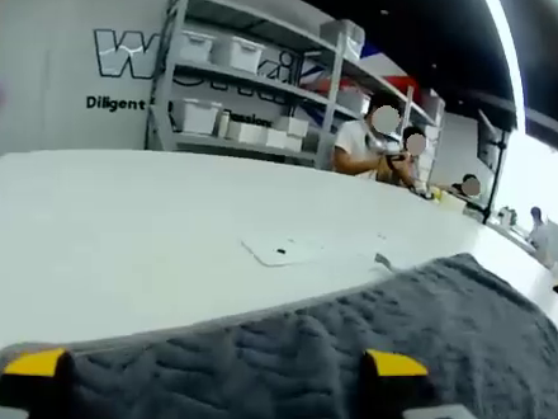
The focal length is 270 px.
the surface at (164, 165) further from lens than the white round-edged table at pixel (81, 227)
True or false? True
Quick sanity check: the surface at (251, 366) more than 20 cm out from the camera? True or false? False
